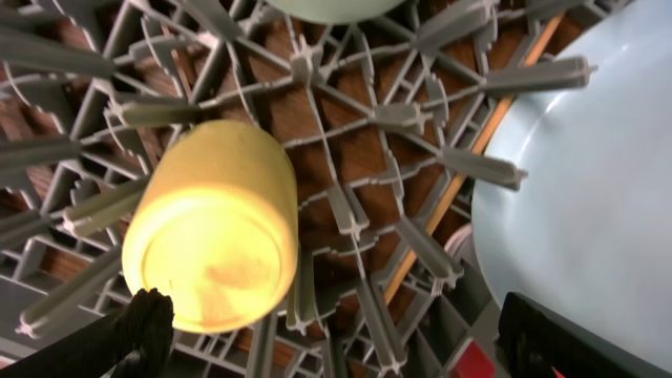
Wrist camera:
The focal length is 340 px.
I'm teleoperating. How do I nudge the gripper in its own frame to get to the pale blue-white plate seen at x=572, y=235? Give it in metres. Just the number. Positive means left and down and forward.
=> -0.118, 0.022, 0.070
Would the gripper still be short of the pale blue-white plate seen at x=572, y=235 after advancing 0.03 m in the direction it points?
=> Yep
